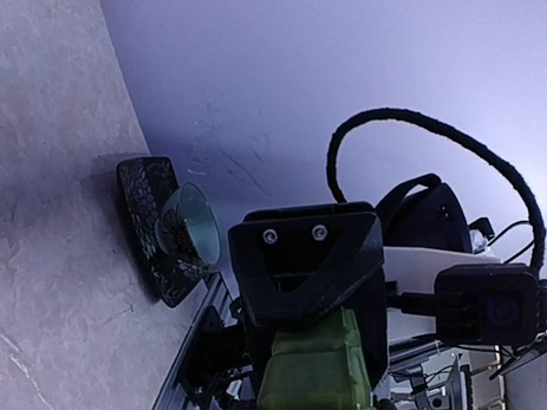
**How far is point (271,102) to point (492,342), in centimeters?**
60.0

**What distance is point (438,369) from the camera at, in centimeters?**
81.6

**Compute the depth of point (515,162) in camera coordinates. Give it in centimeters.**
68.8

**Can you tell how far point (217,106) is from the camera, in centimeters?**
71.1

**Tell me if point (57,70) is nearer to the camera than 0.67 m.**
yes

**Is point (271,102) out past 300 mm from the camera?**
yes

